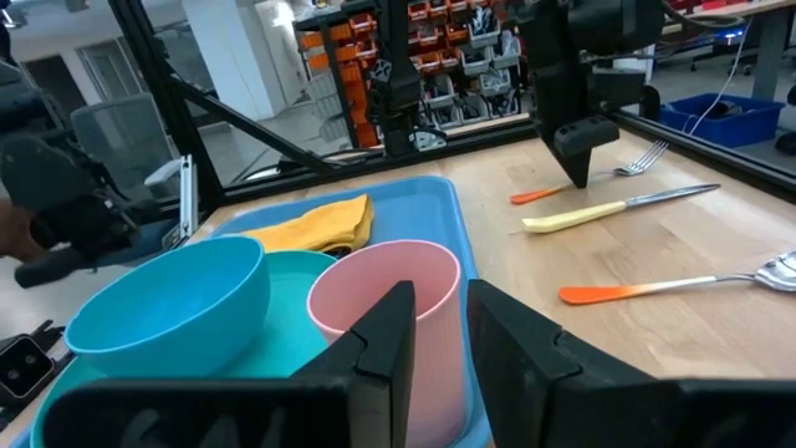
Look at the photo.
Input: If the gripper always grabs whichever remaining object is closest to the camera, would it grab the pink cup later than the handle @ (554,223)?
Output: No.
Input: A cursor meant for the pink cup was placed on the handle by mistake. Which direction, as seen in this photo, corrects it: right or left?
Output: Left.
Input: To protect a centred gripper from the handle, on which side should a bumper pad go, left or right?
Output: Right.
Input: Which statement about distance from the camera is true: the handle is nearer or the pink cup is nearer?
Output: The pink cup is nearer.
